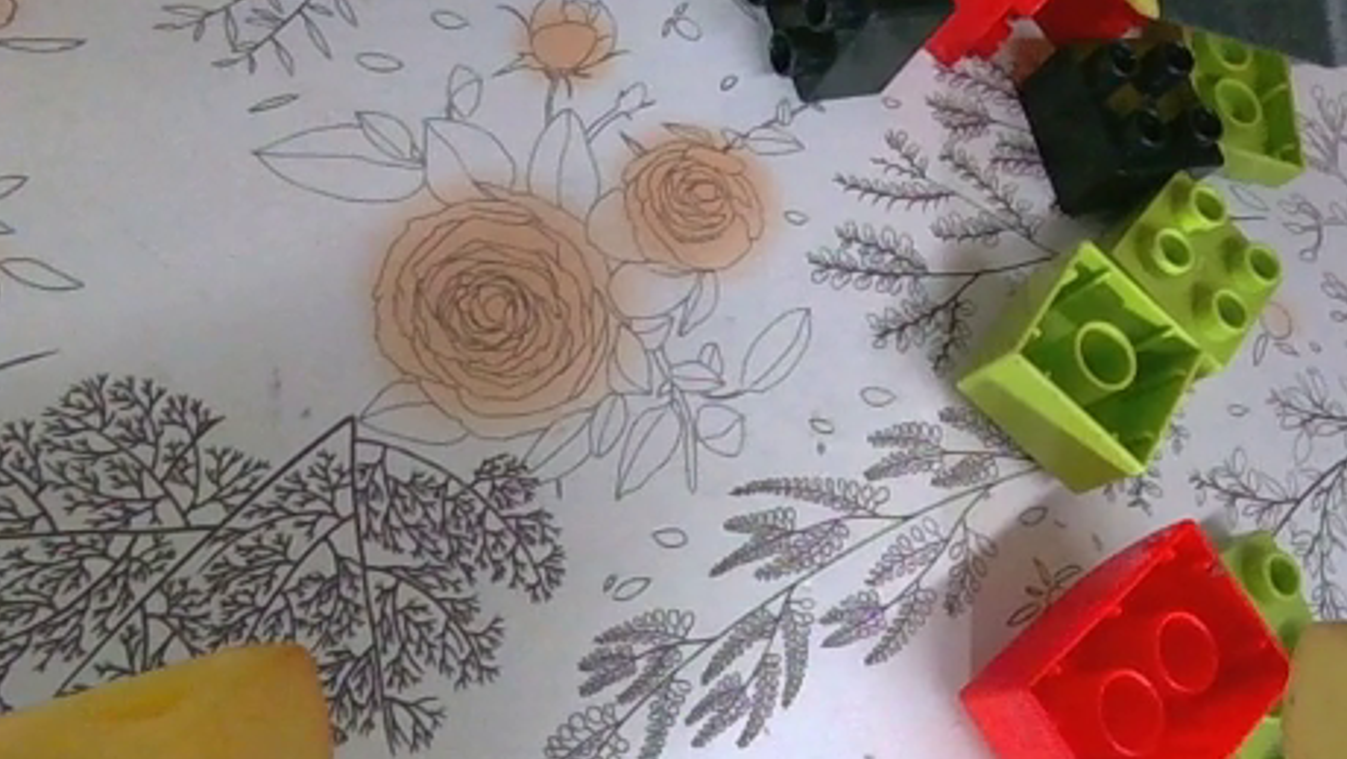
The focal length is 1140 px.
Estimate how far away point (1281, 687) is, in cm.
18.9
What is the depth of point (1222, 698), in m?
0.19
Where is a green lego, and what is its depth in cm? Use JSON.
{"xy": [1081, 373], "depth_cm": 20.0}
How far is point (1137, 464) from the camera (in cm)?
19.4
